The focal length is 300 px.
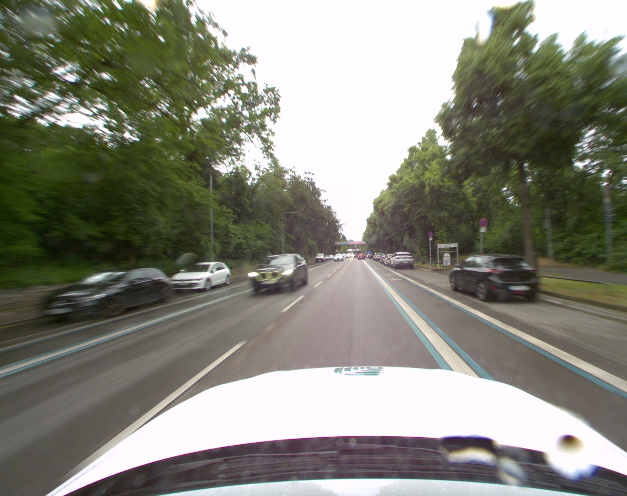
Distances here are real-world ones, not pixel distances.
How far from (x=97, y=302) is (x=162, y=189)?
1032cm

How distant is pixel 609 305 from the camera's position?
20.7 ft

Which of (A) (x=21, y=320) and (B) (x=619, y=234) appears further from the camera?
(B) (x=619, y=234)

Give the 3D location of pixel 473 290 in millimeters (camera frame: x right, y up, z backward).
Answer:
(5421, -1420, -9522)

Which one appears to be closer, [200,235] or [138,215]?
[138,215]

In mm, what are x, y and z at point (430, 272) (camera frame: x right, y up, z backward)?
(8783, -1826, -21592)

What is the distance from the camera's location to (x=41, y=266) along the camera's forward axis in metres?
15.3

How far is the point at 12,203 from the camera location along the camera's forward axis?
1093 cm

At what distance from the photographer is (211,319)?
8.05 m

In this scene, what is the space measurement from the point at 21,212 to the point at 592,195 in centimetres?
2902

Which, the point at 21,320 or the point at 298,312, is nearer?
the point at 298,312

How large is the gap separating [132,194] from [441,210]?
21.0 metres

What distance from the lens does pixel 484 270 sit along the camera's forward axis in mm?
8789

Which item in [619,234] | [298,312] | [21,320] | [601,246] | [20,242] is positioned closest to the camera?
[298,312]

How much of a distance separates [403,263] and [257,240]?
665 inches

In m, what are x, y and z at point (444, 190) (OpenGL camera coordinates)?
(10.27, 4.42, -22.35)

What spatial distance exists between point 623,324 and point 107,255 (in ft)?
79.6

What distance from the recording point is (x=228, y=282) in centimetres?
1935

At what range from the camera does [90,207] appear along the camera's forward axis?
18.0 m

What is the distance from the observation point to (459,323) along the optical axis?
5.99m

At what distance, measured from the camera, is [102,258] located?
19.1 m

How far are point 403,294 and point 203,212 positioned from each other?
1888cm

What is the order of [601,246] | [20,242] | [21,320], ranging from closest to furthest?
[21,320]
[20,242]
[601,246]
